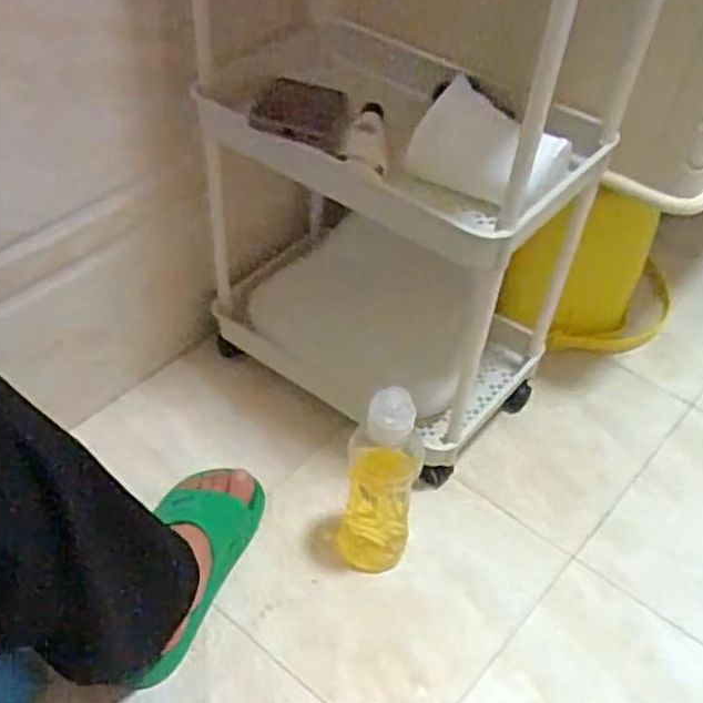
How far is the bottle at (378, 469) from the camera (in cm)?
75.8
